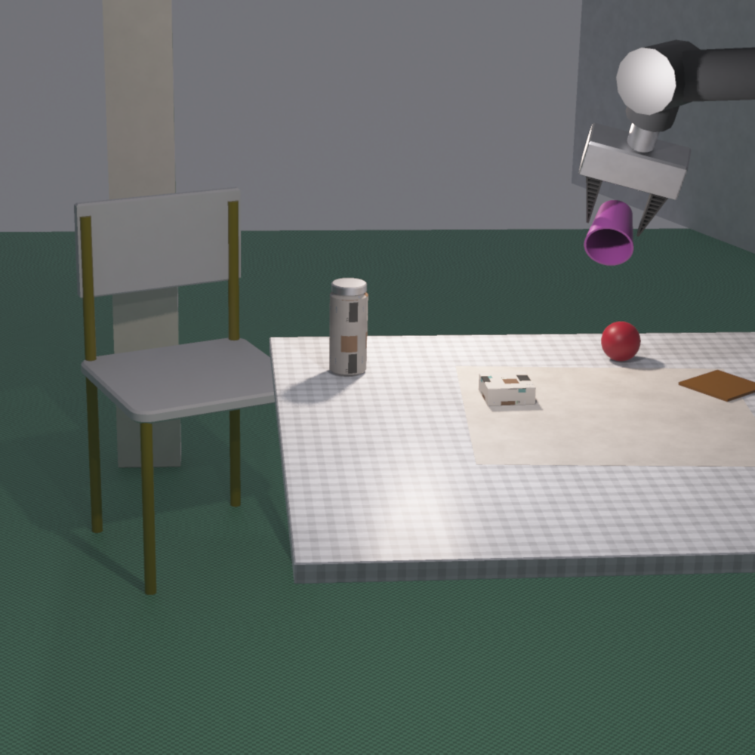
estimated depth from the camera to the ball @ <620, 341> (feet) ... 9.4
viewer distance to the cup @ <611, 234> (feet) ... 8.7
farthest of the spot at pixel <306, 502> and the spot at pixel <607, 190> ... spot at pixel <607, 190>
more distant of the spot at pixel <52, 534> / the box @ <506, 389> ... spot at pixel <52, 534>
